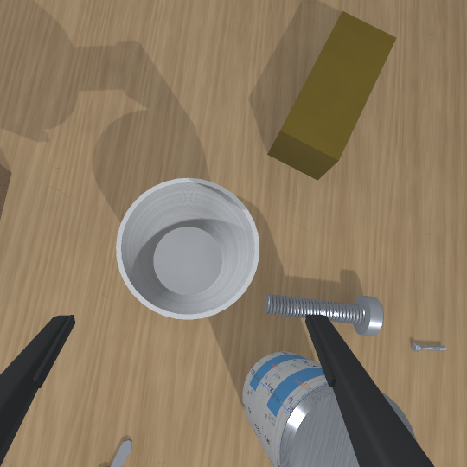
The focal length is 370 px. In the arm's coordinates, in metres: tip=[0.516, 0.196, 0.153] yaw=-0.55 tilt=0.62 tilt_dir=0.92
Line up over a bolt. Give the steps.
Bolt: pixel (356, 314)
Where the gripper would land, going straight down: (189, 314)
Offset right in the image ≈ 0.128 m
Offset up in the image ≈ -0.001 m
Image right, in the arm's axes = (cos(yaw), sin(yaw)) = (cos(-0.55), sin(-0.55)) = (0.853, -0.523)
Image up, in the arm's axes = (-sin(yaw), cos(yaw)) = (0.523, 0.853)
Move = offset right * image right + offset up * image up = 0.128 * (0.853, -0.523) + (-0.001) * (0.523, 0.853) = (0.109, -0.068) m
Target = tip + move = (0.516, 0.196) + (0.109, -0.068) = (0.625, 0.128) m
Distance to move = sqrt(0.109^2 + (-0.068)^2) = 0.128 m
Already lined up (within 0.02 m)? 0.128 >= 0.02, so no
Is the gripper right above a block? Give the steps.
Block: pixel (332, 97)
Where the gripper would land, going straight down: (189, 314)
Offset right in the image ≈ 0.110 m
Offset up in the image ≈ 0.165 m
Image right, in the arm's axes = (cos(yaw), sin(yaw)) = (cos(-0.55), sin(-0.55)) = (0.853, -0.523)
Image up, in the arm's axes = (-sin(yaw), cos(yaw)) = (0.523, 0.853)
Move = offset right * image right + offset up * image up = 0.110 * (0.853, -0.523) + 0.165 * (0.523, 0.853) = (0.180, 0.083) m
Target = tip + move = (0.516, 0.196) + (0.180, 0.083) = (0.696, 0.279) m
Distance to move = sqrt(0.180^2 + 0.083^2) = 0.198 m
Lined up (within 0.02 m)? 0.198 >= 0.02, so no
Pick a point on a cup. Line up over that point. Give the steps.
Cup: pixel (188, 248)
Where the gripper would land, going straight down: (189, 314)
Offset right in the image ≈ -0.001 m
Offset up in the image ≈ 0.051 m
Image right, in the arm's axes = (cos(yaw), sin(yaw)) = (cos(-0.55), sin(-0.55)) = (0.853, -0.523)
Image up, in the arm's axes = (-sin(yaw), cos(yaw)) = (0.523, 0.853)
Move = offset right * image right + offset up * image up = -0.001 * (0.853, -0.523) + 0.051 * (0.523, 0.853) = (0.026, 0.044) m
Target = tip + move = (0.516, 0.196) + (0.026, 0.044) = (0.542, 0.240) m
Distance to move = sqrt(0.026^2 + 0.044^2) = 0.051 m
Already lined up (within 0.02 m)? 0.051 >= 0.02, so no
